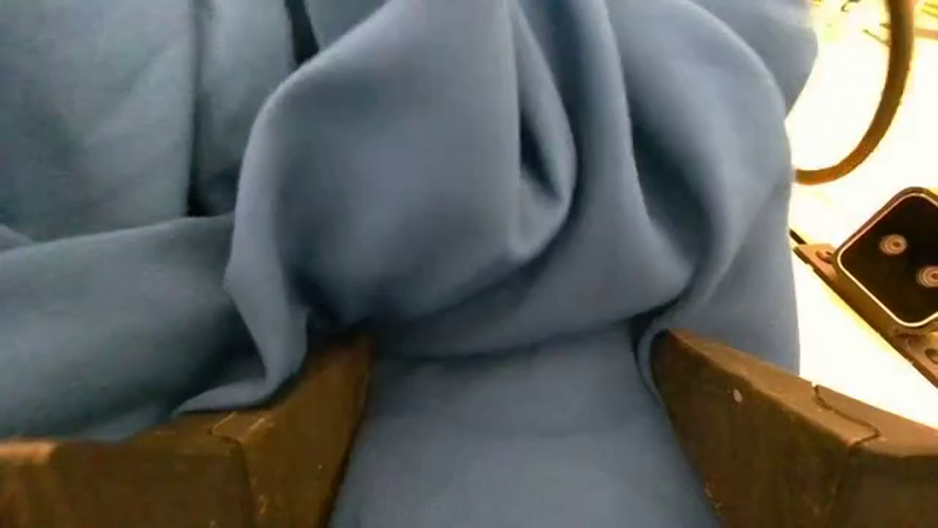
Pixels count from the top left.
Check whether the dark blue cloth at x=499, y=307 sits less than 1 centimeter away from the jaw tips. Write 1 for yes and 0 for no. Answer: 0
